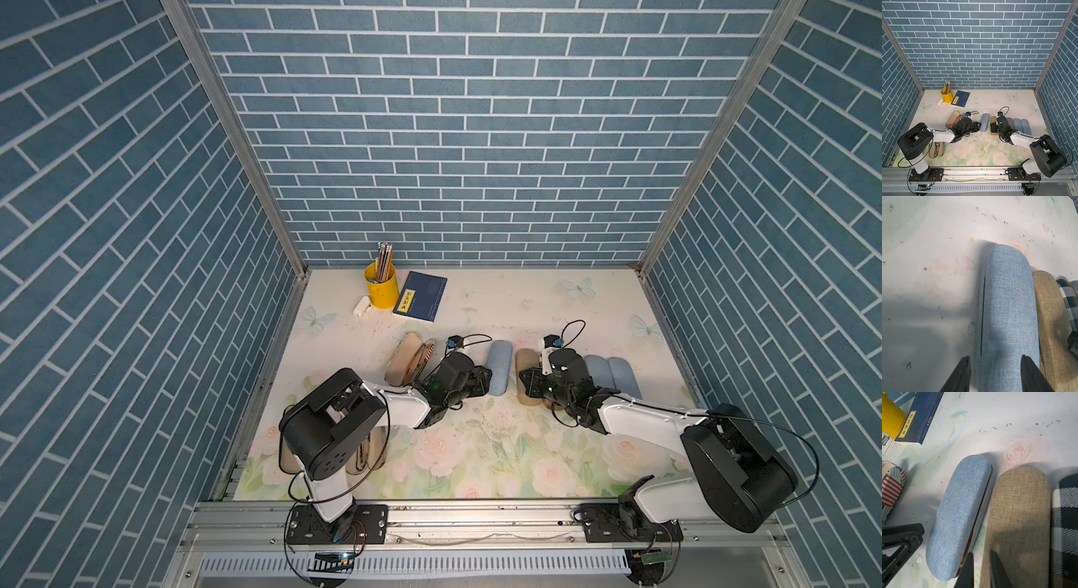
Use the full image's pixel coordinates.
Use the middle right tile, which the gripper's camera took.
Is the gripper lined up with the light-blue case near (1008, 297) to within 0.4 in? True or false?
false

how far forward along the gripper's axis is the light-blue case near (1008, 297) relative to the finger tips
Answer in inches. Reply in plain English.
Measured along the approach axis, the fingertips are short of the light-blue case near (1008, 297) by 1.8 in.

